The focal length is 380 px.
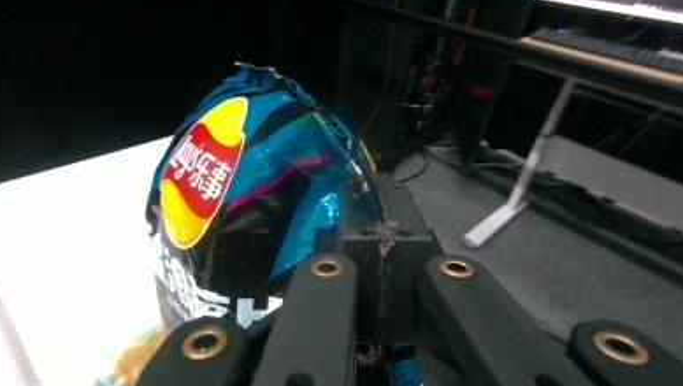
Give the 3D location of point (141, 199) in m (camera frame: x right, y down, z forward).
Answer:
(-0.292, 0.009, 0.547)

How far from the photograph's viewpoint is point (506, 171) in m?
1.98

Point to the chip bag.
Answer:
(243,211)

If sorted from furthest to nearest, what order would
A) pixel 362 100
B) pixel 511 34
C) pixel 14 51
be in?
pixel 362 100 → pixel 511 34 → pixel 14 51

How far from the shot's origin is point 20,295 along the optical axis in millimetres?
404

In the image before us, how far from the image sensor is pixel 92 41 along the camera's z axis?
109.5 centimetres

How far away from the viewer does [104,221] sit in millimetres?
508

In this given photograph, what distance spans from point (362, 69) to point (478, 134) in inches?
22.20

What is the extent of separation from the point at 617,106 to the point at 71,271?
167.3 centimetres

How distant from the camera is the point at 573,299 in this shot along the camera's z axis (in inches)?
52.89

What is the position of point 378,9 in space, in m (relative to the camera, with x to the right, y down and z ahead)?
(0.114, -0.569, 1.179)

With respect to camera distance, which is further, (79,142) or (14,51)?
(79,142)

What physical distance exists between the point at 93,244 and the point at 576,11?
151.3 centimetres

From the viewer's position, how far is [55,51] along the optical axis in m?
1.04

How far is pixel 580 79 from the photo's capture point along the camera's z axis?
88.2cm

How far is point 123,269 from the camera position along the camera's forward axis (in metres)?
0.45

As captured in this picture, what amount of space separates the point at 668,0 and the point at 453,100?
1002 millimetres

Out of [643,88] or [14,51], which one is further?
[14,51]
